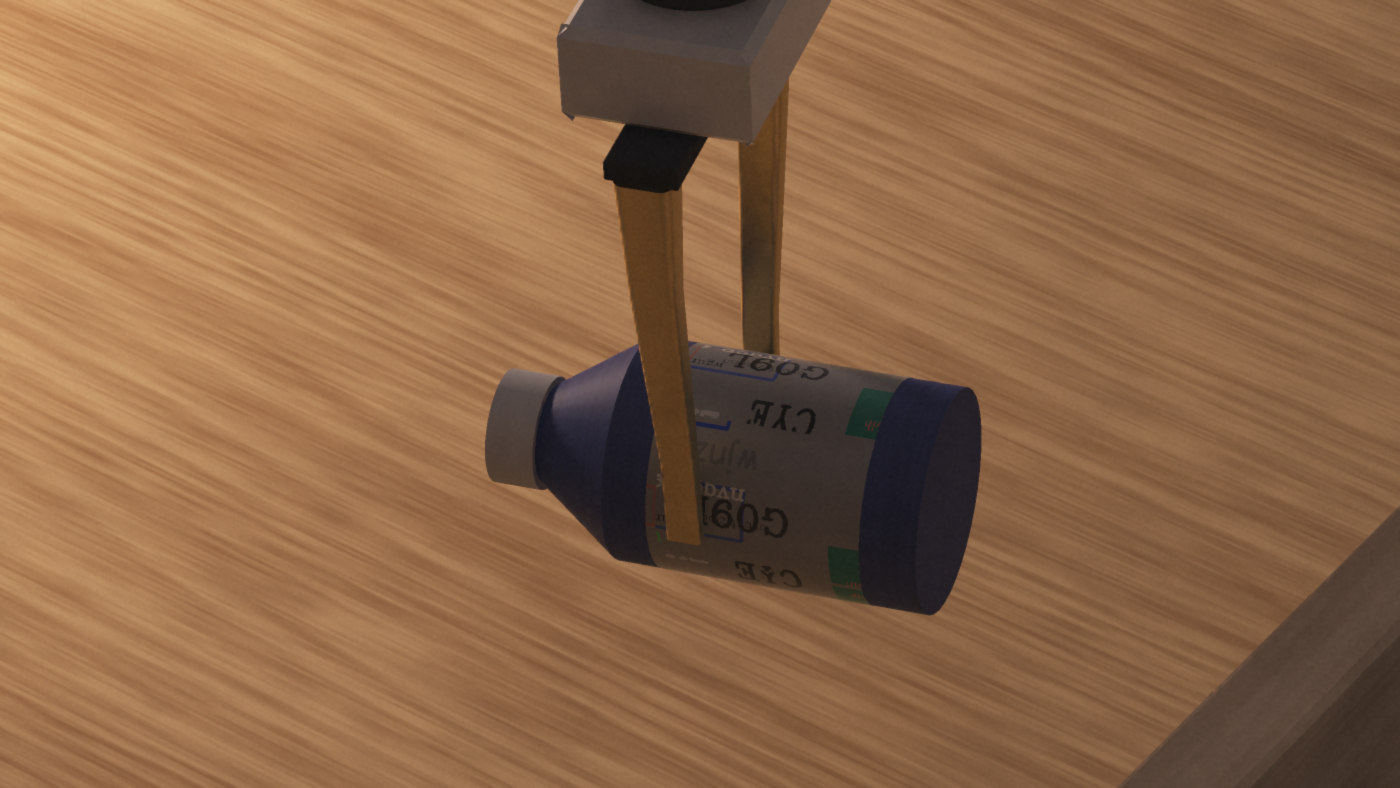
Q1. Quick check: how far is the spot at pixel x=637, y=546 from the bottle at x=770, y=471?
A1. 0.04 metres.

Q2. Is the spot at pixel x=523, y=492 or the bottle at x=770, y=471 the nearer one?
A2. The bottle at x=770, y=471.

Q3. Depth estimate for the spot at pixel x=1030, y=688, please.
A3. 2.00 metres.

